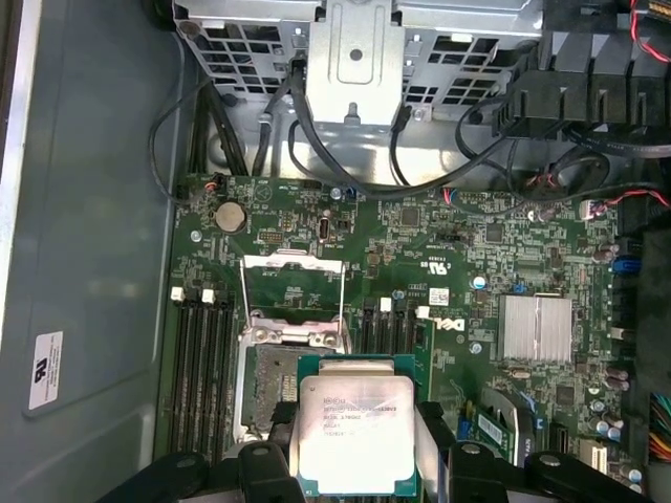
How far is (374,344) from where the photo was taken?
0.902 feet

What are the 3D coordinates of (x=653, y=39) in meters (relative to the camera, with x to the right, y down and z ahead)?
(0.163, -0.111, 0.210)

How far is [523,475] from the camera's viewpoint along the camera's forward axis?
106mm

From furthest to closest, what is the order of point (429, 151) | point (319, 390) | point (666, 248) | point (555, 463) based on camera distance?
point (429, 151) > point (666, 248) > point (319, 390) > point (555, 463)

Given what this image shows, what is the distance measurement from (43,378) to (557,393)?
0.292 metres

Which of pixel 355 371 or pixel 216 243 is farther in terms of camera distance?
pixel 216 243

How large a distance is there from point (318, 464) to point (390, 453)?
2.6 centimetres

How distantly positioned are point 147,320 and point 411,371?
0.593ft

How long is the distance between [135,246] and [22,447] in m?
0.114

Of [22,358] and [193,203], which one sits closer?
[22,358]

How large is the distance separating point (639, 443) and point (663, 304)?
9.5 centimetres

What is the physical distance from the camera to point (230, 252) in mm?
286

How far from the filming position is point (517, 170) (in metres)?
0.292

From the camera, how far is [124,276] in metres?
0.231

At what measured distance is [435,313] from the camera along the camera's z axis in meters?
0.281

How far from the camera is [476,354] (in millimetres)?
278

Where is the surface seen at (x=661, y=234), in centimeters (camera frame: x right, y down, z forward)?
(19.3, -1.3, 24.2)

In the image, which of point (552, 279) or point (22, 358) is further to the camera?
point (552, 279)

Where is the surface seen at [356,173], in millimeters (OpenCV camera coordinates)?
(17, -60, 302)

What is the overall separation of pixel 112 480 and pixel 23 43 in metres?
0.227

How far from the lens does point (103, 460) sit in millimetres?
225

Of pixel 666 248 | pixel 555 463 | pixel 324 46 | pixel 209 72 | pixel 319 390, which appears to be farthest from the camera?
pixel 209 72

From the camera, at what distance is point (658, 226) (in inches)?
9.75
